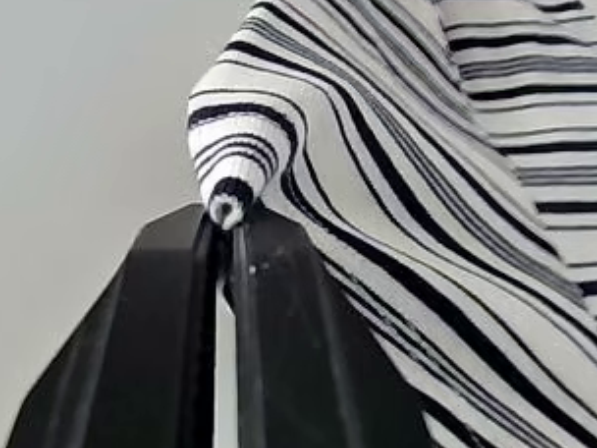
**Question:** Of point (588, 126) and point (248, 248), which is a longer way from the camera? Reply in plain English.
**Answer:** Of point (588, 126) and point (248, 248), the one with the larger depth is point (588, 126).

**Question:** What depth does the camera see point (495, 152) at (m)? Reply in plain English.
**Answer:** The depth of point (495, 152) is 0.169 m.

**Question:** Which one is closer up, point (438, 30) or point (273, 16)? Reply in plain English.
**Answer:** Weighing point (438, 30) against point (273, 16) for camera distance, the nearer is point (273, 16).

**Question:** Depth reading at point (203, 107) (m)? Reply in plain English.
**Answer:** The z-distance from the camera to point (203, 107) is 0.129 m.

**Question:** In the actual world, point (203, 107) is how far from point (495, 152) (m)? Reply in plain English.
**Answer:** A string stretched from point (203, 107) to point (495, 152) would measure 0.086 m.

**Question:** how far away is point (273, 97) from the camera in this shot
I need it in m. Reply in plain English.
**Answer:** From the viewpoint of this photo, point (273, 97) is 0.120 m away.

